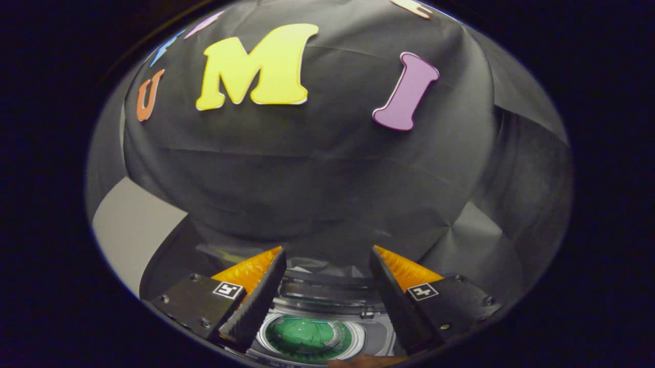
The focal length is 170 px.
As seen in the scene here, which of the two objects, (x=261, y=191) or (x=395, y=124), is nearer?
(x=395, y=124)

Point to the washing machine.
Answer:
(327, 319)

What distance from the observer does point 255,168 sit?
1.639 feet

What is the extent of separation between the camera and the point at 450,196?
0.46m

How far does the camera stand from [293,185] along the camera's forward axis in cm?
54.9

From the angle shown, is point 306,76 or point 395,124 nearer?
point 306,76

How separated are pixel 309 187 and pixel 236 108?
0.38 metres

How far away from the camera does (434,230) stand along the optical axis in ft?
1.73

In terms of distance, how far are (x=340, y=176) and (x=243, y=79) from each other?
1.491ft

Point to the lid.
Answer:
(327,285)

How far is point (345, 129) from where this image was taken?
1.401ft

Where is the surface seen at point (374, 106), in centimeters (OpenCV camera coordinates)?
(11.4, -24.6, 38.1)

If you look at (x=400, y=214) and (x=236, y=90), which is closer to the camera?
(x=236, y=90)

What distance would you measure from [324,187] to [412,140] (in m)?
0.34

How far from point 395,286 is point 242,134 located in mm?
520

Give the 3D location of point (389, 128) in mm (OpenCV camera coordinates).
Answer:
(164, -193, 429)

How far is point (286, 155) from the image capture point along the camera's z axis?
18.74 inches

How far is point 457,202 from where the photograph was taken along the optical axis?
449 millimetres

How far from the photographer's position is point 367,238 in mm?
671
